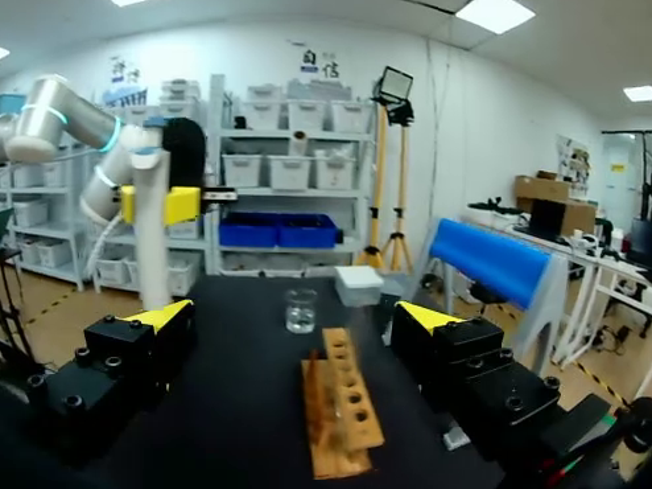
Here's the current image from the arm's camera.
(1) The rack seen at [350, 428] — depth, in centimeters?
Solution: 25.2 cm from the camera.
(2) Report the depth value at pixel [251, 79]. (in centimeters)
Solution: Close to 213.3 cm.
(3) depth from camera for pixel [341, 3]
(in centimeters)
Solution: Roughly 175.8 cm from the viewpoint.
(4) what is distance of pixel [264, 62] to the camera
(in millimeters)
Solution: Maybe 2106 mm.
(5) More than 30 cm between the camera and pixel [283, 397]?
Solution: Yes
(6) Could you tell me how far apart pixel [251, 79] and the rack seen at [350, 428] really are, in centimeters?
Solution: Roughly 260.9 cm in a straight line.
